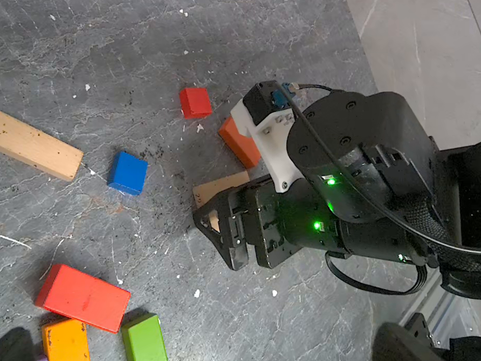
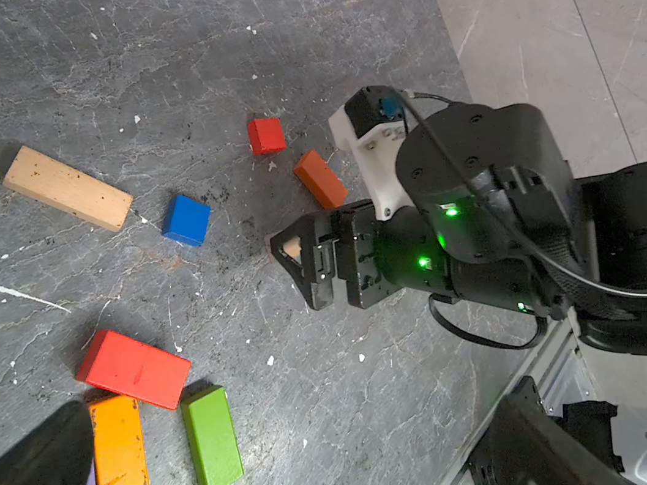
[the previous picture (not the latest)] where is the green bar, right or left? left
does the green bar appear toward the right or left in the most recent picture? left
